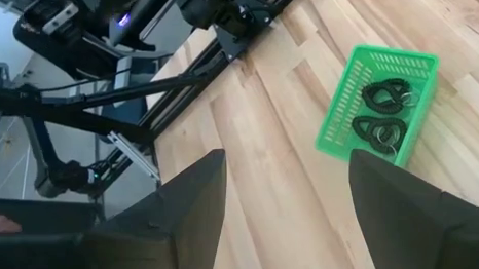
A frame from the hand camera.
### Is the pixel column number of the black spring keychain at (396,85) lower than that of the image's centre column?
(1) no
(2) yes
1

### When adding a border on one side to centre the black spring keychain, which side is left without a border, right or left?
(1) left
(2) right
1

